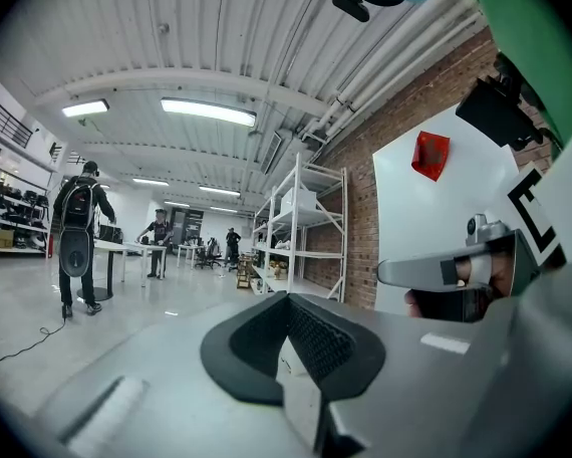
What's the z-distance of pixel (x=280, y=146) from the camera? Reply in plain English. I'd say 2.25 meters.
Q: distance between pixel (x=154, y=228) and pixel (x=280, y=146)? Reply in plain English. approx 3.29 meters
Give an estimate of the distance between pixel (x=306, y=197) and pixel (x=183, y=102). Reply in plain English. Best guess: 1.82 meters.
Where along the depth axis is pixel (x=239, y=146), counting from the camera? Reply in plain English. That's 2.68 meters.
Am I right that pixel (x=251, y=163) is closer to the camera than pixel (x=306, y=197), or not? no
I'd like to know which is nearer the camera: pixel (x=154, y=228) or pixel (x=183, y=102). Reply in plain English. Pretty sure it's pixel (x=183, y=102).
